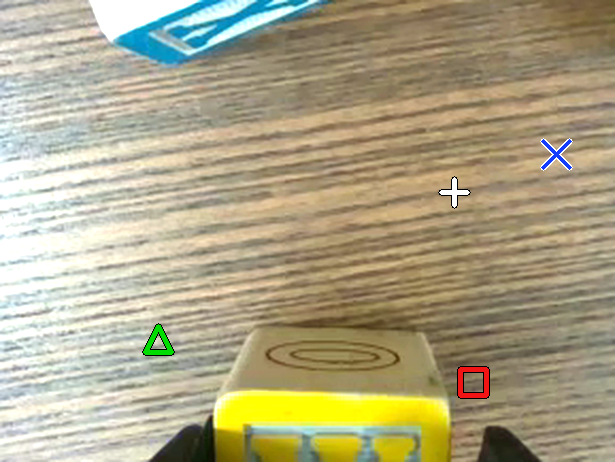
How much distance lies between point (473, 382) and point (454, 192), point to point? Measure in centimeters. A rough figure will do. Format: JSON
{"value_cm": 3}

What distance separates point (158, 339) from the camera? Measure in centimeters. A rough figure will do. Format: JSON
{"value_cm": 12}

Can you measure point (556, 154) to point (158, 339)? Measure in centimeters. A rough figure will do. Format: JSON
{"value_cm": 7}

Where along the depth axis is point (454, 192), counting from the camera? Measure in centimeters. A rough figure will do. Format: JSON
{"value_cm": 12}

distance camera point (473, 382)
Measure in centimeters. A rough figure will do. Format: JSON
{"value_cm": 12}

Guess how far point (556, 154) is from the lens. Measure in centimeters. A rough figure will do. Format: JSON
{"value_cm": 11}

